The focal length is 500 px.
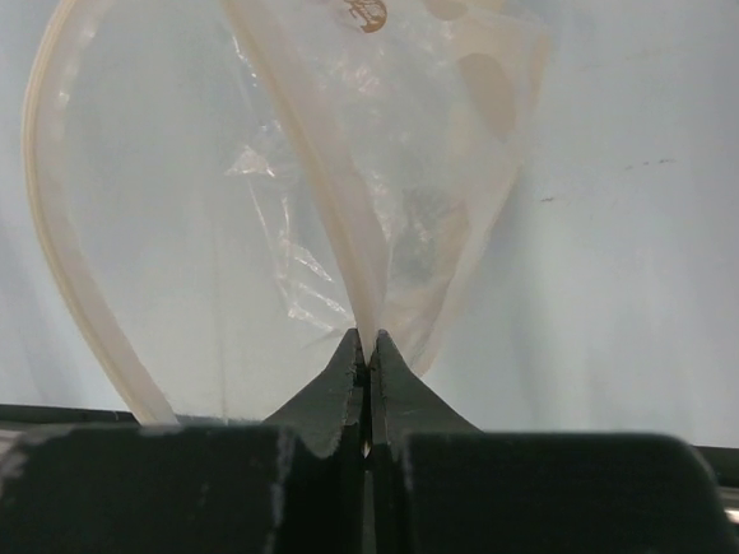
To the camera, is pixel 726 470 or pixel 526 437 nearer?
pixel 526 437

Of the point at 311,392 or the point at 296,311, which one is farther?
the point at 296,311

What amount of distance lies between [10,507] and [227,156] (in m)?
0.40

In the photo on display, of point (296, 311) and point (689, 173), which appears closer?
point (689, 173)

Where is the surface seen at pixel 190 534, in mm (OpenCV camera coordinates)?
(-11, 16, 31)

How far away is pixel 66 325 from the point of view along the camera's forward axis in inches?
21.82

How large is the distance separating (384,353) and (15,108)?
535 mm

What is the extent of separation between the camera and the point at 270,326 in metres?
0.42

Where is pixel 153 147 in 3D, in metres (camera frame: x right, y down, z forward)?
(-0.188, -0.113, 0.432)

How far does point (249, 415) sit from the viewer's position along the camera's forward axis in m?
0.46

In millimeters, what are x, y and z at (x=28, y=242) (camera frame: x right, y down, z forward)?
(-369, -37, 538)

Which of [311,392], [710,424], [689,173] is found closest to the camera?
[311,392]

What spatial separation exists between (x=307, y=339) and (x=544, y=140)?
0.23 meters

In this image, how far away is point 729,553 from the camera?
0.101ft

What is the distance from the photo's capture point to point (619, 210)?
286mm

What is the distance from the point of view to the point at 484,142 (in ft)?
1.02

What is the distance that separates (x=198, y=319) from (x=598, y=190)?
0.34 metres

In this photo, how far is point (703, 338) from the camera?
289 mm

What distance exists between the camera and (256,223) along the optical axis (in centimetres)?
40.5

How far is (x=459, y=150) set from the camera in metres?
0.32

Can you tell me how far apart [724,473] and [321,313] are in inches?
11.57

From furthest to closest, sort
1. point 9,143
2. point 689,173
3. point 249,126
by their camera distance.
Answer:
point 9,143 → point 249,126 → point 689,173

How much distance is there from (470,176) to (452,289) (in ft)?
0.25
